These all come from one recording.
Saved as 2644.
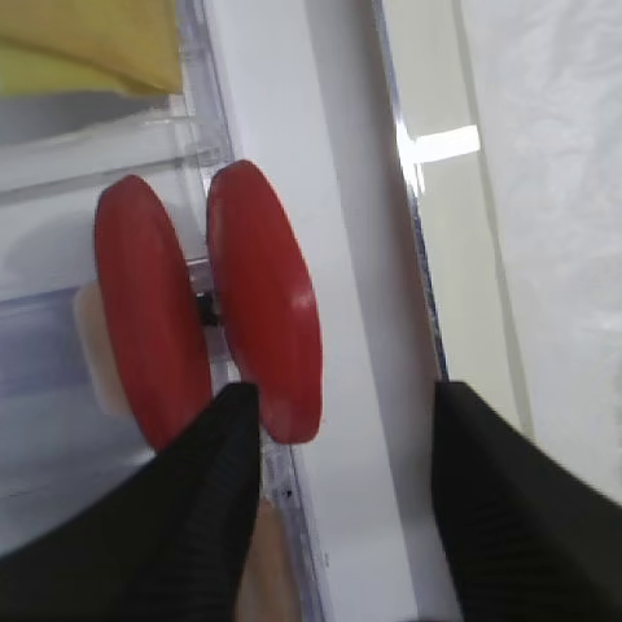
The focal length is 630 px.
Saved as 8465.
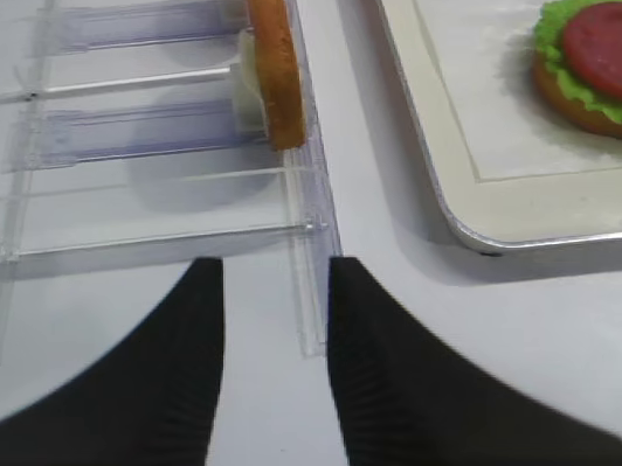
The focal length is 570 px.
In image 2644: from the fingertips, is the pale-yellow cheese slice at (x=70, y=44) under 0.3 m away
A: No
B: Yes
B: Yes
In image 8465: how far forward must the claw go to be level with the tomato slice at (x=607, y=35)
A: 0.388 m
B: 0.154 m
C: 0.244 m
C: 0.244 m
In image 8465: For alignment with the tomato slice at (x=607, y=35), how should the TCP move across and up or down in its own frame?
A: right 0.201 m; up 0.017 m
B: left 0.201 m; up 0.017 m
A: right 0.201 m; up 0.017 m
